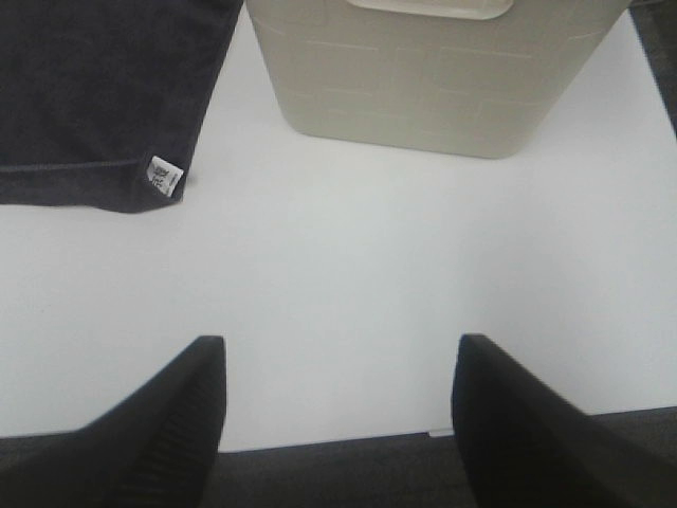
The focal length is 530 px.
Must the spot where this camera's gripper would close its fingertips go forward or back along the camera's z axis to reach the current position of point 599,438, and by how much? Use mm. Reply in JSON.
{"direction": "back", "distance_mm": 43}

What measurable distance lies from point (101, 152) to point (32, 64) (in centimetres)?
12.5

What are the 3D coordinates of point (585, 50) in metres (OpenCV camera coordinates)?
(0.144, -0.108, 0.311)

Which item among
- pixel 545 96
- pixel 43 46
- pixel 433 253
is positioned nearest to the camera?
pixel 545 96

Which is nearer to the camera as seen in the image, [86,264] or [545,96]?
[545,96]

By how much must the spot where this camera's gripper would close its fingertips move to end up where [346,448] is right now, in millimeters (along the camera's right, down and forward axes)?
(5, 116, 246)

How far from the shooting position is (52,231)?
0.434 meters

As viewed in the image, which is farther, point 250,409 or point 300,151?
point 300,151

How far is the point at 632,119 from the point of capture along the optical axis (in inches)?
18.42

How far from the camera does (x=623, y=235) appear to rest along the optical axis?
1.396ft

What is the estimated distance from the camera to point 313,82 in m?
0.375

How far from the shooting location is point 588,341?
0.393m

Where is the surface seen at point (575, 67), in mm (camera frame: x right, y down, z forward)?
(145, -103, 326)

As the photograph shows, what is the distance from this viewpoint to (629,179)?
0.445m

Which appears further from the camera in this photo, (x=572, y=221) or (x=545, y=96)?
(x=572, y=221)

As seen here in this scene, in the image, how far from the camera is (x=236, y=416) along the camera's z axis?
375mm

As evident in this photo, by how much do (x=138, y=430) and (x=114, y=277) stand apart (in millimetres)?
370

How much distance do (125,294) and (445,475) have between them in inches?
10.62

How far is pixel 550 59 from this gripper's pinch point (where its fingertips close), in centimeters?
26.9

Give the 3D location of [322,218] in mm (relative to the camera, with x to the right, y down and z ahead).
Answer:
(-14, -14, 435)

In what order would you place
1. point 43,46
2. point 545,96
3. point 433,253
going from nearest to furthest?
point 545,96, point 433,253, point 43,46

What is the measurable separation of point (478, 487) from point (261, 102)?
16.69 inches

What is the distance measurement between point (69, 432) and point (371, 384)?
0.702ft

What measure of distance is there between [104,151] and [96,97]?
5.9 centimetres

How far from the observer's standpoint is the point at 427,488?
0.358 m

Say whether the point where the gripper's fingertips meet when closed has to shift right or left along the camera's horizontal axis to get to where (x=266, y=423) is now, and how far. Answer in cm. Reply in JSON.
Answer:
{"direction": "left", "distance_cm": 5.1}

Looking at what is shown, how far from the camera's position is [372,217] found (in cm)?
43.5
